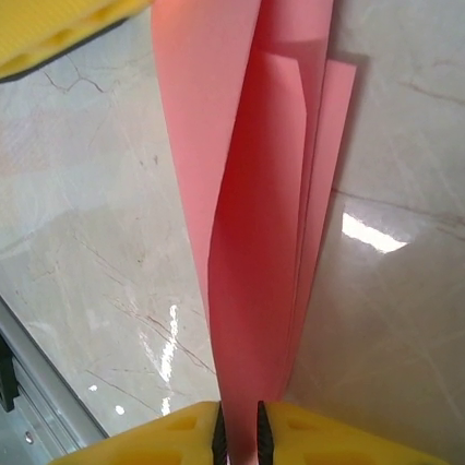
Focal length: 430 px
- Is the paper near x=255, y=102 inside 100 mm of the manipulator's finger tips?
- yes
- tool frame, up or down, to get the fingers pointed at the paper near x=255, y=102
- up
